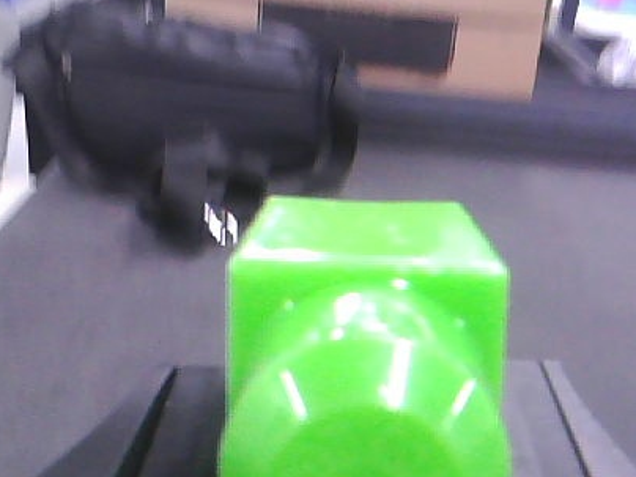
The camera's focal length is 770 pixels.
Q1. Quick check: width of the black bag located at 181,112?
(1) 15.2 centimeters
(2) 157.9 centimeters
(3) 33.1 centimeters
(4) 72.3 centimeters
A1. 3

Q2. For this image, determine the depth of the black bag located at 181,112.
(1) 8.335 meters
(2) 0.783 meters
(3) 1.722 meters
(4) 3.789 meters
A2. 2

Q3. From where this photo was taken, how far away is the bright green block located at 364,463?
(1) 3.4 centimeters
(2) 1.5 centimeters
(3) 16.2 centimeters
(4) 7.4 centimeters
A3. 4

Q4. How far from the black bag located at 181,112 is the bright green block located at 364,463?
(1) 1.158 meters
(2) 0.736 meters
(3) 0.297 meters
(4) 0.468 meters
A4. 2

